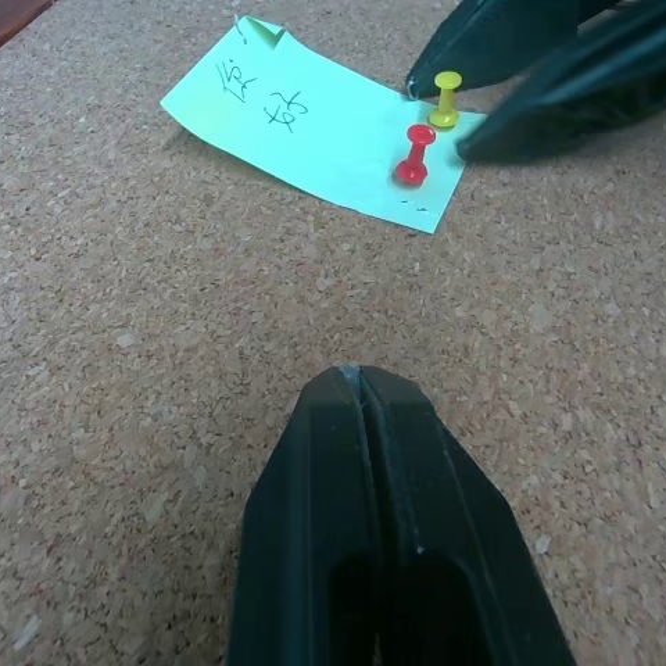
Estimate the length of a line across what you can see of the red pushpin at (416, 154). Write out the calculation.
Real size ~ 1.5 cm
Edges: (407, 184), (425, 125)
Size in the image = sqrt((425 - 407)**2 + (184 - 125)**2) = 62 px
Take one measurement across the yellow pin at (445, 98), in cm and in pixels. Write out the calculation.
Real size ~ 1.4 cm
Edges: (443, 128), (447, 71)
Size in the image = sqrt((447 - 443)**2 + (128 - 71)**2) = 57 px
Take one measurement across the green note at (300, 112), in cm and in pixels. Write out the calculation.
Real size ~ 7.6 cm
Edges: (195, 67), (457, 181)
Size in the image = sqrt((457 - 195)**2 + (181 - 67)**2) = 286 px
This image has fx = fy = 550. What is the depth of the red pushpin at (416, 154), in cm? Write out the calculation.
Depth = focal length * real size / size in the image = 550 * 1.5 / 62 = 13.3 cm
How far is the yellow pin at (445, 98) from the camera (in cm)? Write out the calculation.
Depth = focal length * real size / size in the image = 550 * 1.4 / 57 = 13.5 cm
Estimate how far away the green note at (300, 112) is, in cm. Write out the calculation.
Depth = focal length * real size / size in the image = 550 * 7.6 / 286 = 14.6 cm
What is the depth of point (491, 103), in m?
0.16
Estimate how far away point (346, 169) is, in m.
0.14
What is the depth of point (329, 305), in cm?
11.7
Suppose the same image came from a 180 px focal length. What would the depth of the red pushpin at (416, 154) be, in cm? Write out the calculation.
Depth = focal length * real size / size in the image = 180 * 1.5 / 62 = 4.4 cm
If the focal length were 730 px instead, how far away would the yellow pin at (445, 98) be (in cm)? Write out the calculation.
Depth = focal length * real size / size in the image = 730 * 1.4 / 57 = 17.9 cm
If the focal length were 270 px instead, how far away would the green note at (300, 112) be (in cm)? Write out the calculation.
Depth = focal length * real size / size in the image = 270 * 7.6 / 286 = 7.2 cm
